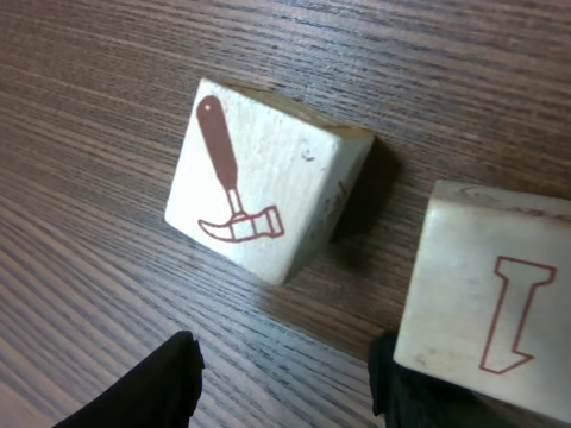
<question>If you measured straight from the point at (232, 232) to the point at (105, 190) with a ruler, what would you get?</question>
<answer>About 74 mm.</answer>
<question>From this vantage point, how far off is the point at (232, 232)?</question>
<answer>About 74 mm.</answer>
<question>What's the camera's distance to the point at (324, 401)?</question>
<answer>About 109 mm.</answer>
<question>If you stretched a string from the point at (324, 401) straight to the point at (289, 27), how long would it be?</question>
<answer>About 99 mm.</answer>
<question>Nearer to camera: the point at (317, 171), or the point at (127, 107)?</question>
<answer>The point at (317, 171).</answer>
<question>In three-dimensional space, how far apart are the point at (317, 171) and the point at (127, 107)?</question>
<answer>About 78 mm.</answer>
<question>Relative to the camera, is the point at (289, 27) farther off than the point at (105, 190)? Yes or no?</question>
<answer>No.</answer>
